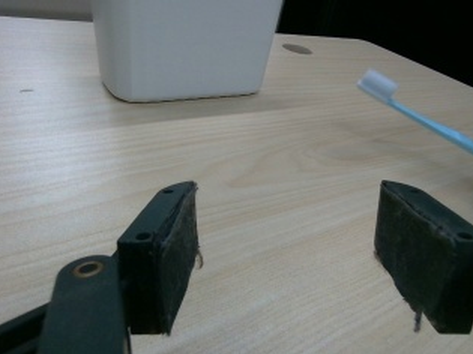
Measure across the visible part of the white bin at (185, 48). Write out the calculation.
Physical size ≈ 13.9 cm
Edges: (98, 51), (268, 51)
Size in pixels = 268 - 98 = 170 px
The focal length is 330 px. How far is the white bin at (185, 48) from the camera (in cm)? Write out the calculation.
Depth = focal length * physical size / size in pixels = 330 * 13.9 / 170 = 27.0 cm
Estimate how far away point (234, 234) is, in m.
0.17
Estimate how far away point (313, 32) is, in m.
1.48
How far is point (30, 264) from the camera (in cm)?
13.2
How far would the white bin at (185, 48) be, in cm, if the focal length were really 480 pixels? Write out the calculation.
Depth = focal length * physical size / size in pixels = 480 * 13.9 / 170 = 39.2 cm
